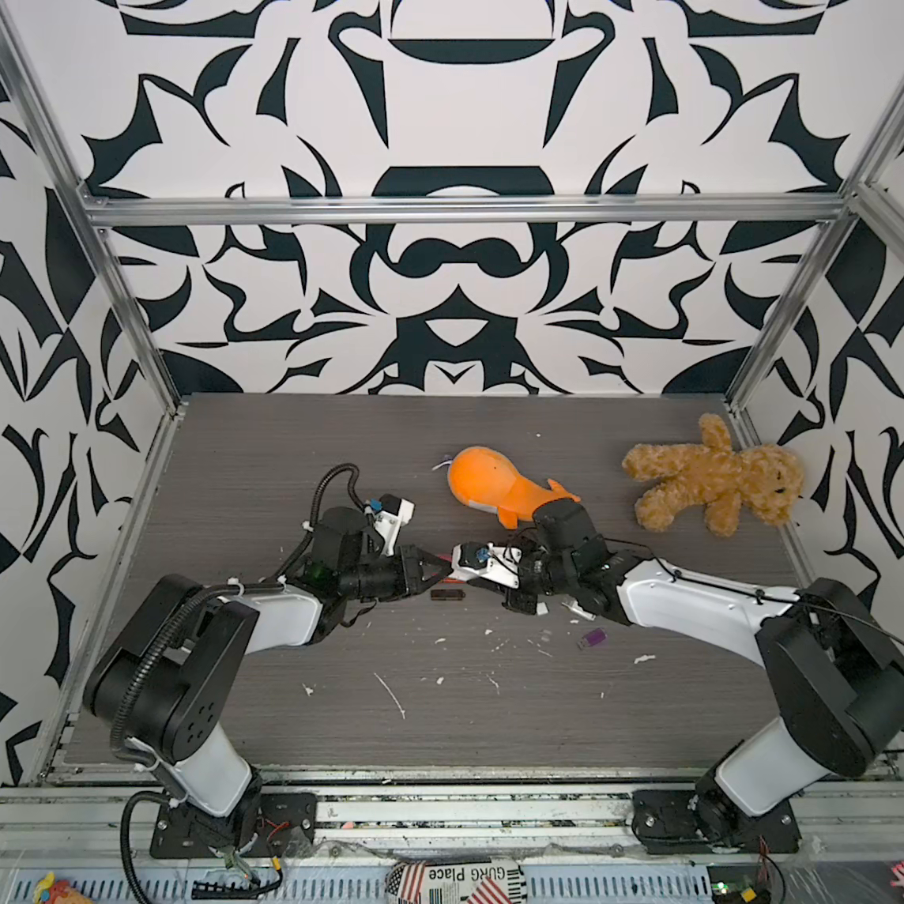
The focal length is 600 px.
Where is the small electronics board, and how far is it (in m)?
(736, 889), 0.727 m
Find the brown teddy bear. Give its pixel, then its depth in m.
(763, 482), 1.000 m
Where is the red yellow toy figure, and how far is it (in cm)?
(55, 899), 67.9 cm
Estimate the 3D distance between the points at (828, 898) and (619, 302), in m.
0.907
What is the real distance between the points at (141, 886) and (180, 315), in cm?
88.3
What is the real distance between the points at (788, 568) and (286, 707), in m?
0.836
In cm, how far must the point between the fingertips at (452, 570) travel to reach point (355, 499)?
17.7
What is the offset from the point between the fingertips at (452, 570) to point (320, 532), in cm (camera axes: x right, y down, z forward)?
-16.6, -7.4, -15.1
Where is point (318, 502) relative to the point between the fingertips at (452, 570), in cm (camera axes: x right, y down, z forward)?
-16.9, -11.0, -14.9
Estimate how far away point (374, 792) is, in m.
0.787
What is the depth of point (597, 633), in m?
0.916
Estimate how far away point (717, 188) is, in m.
0.938
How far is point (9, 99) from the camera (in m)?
0.803
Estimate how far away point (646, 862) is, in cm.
73.0
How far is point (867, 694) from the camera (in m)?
0.468
